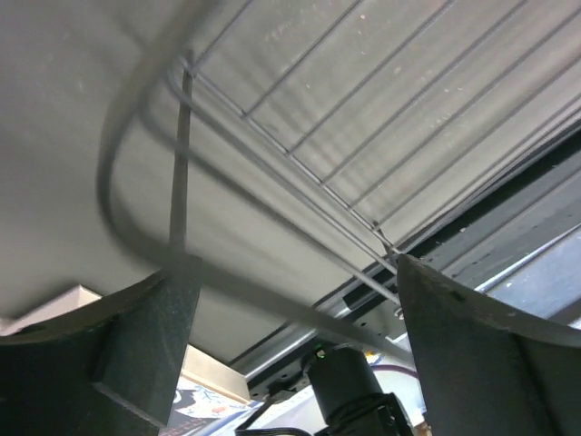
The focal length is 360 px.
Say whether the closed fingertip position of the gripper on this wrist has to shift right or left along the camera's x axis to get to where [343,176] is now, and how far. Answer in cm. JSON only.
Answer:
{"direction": "right", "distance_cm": 3.0}

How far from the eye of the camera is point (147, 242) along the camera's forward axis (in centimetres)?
20.9

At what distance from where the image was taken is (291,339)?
0.35 meters

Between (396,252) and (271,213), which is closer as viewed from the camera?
(271,213)

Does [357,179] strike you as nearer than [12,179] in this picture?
No

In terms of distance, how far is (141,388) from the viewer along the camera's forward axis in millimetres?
93

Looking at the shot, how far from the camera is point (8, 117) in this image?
5.65 inches

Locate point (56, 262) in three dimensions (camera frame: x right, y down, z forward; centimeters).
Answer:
(-13.4, 2.5, 19.7)

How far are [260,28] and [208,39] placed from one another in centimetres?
2.3

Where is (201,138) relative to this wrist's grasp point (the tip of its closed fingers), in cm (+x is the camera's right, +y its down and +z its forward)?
(-4.8, -5.9, 2.8)

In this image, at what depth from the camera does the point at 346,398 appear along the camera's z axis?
319 millimetres

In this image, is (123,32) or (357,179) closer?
(123,32)

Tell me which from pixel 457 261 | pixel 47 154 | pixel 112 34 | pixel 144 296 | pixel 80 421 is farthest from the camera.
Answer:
pixel 457 261

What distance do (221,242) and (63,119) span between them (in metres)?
0.11

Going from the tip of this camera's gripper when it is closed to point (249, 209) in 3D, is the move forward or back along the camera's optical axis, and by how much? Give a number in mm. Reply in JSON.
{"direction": "forward", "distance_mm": 69}

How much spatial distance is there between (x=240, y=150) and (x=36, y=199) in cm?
10.1

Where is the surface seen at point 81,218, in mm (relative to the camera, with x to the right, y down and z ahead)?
(-112, 0, 184)

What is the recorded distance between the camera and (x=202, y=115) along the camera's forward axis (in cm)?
17.0

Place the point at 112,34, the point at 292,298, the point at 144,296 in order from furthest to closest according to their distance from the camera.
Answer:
the point at 292,298 > the point at 112,34 > the point at 144,296

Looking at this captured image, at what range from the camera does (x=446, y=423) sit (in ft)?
0.32

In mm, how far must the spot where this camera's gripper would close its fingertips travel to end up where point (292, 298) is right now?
157

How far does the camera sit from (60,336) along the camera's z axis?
0.224 ft

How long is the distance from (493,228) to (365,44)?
0.24 m

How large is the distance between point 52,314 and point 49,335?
162 mm

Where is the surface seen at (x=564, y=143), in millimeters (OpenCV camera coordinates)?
(225, -62, 294)

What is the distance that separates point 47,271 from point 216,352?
163 mm

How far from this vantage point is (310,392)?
421 mm
